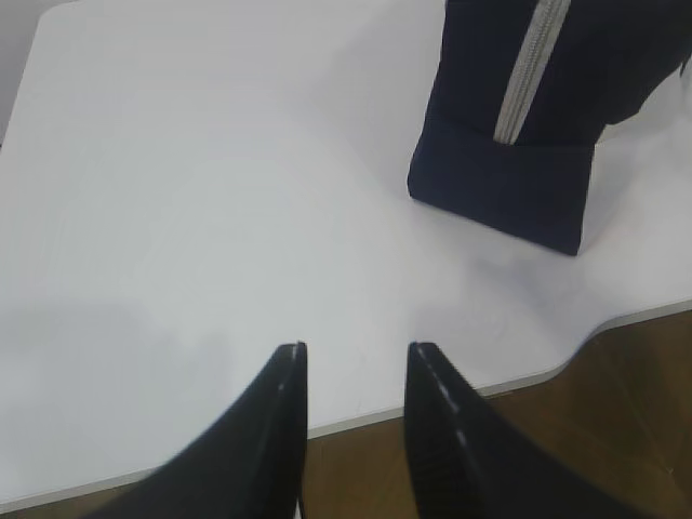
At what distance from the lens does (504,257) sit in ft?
1.295

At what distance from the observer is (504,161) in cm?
38.0

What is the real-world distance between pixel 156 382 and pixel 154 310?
2.24 inches

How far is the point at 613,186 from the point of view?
0.428 metres

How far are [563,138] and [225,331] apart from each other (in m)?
0.267

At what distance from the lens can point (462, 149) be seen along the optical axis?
15.56 inches

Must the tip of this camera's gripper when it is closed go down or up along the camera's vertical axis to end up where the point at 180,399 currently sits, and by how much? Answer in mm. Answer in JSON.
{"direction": "down", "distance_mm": 70}

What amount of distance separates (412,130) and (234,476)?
0.447 metres

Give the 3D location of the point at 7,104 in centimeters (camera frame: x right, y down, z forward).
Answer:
(-40.9, -16.6, 64.8)

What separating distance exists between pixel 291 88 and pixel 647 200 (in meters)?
0.340

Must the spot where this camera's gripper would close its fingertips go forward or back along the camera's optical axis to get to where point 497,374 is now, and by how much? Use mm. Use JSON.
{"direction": "forward", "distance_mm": 220}

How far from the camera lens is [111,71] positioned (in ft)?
1.921

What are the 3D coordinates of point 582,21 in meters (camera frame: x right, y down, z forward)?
(0.125, -0.117, 0.284)

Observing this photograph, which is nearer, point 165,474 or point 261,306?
point 165,474

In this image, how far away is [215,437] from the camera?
0.262ft

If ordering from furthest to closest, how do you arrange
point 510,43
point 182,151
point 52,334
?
point 182,151, point 52,334, point 510,43

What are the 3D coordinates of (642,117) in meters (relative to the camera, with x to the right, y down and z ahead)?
(0.261, -0.110, 0.472)

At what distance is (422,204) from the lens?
43.3 centimetres

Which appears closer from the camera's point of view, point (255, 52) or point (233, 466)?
point (233, 466)

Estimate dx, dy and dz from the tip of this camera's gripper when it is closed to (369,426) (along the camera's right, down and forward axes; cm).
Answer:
(1.3, 8.6, 21.9)

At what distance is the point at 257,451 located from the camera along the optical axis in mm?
75

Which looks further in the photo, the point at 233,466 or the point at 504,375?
the point at 504,375

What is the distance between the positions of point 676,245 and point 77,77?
59.5 cm

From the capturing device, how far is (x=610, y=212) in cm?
41.3

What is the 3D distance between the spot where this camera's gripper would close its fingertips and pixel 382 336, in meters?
0.246

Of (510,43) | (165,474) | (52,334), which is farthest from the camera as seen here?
(52,334)

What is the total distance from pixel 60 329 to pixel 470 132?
1.074 ft
